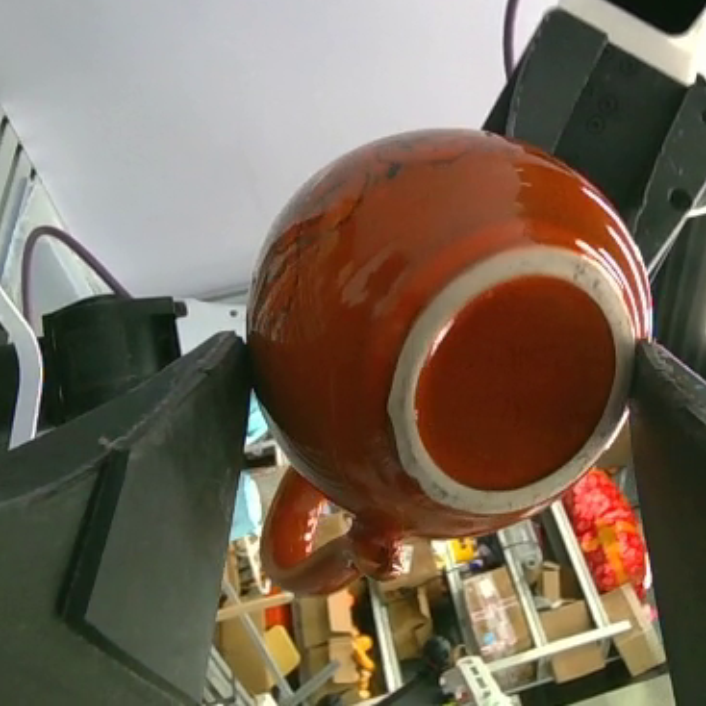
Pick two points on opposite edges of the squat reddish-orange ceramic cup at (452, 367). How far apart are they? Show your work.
Actual span ~ 7.5 cm
Edges: (437, 132), (463, 535)
Apparent span = sqrt((463 - 437)**2 + (535 - 132)**2) = 404 px
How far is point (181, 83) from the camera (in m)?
0.72
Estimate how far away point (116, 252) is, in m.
0.84
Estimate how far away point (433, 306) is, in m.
0.12
